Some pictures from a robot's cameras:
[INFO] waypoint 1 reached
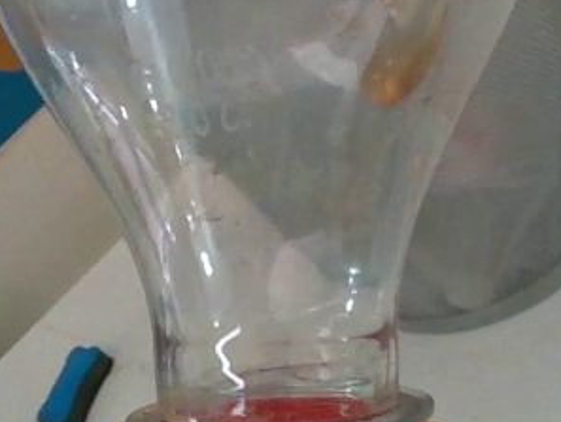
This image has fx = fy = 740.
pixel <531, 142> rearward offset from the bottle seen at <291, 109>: 29.3 cm
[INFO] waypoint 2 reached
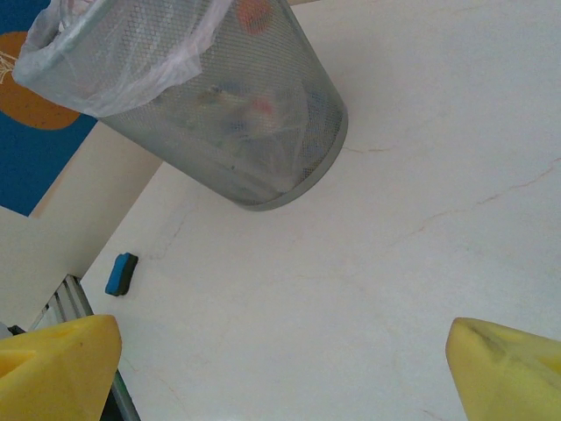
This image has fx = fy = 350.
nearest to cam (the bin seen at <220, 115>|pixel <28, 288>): the bin seen at <220, 115>
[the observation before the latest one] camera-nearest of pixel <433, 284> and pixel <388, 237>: pixel <388, 237>
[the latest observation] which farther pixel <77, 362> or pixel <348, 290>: pixel <348, 290>
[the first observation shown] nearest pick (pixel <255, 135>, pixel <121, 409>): pixel <255, 135>
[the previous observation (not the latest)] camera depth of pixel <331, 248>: 7.9 cm
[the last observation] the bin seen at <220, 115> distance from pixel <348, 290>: 20.9 cm
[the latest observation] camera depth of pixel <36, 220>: 65.3 cm
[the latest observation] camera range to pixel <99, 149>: 68.2 cm
